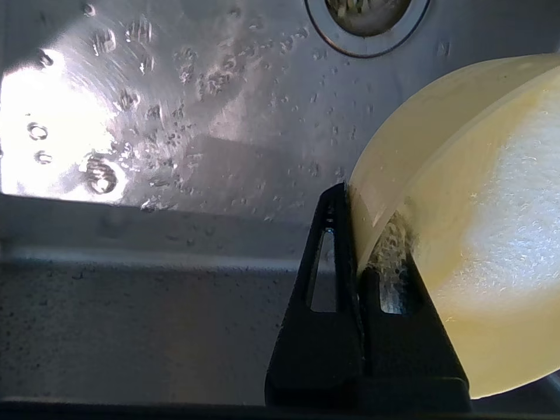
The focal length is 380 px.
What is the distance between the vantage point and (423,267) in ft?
0.513

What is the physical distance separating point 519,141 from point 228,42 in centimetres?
21.8

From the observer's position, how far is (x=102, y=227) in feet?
1.023

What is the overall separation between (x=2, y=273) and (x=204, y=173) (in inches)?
6.32

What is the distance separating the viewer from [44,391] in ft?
0.738

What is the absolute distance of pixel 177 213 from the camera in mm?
327

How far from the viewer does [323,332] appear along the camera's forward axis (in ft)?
0.258

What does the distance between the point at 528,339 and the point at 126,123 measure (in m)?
0.277

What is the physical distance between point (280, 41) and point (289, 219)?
6.13 inches

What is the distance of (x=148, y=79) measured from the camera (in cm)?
27.5

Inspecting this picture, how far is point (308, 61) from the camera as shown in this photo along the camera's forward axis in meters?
0.310

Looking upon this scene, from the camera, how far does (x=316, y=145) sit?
0.344 metres

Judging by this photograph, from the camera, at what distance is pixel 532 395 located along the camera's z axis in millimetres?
333

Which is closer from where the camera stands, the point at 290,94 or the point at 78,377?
the point at 78,377

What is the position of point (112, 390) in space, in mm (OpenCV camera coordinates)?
(-100, 109, 235)

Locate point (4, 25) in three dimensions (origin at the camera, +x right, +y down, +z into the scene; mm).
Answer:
(-160, -107, 235)

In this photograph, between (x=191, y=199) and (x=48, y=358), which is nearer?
(x=48, y=358)

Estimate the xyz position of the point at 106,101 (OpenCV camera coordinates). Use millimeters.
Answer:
(-119, -75, 272)

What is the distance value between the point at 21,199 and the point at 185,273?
130 mm

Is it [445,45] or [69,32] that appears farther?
[445,45]
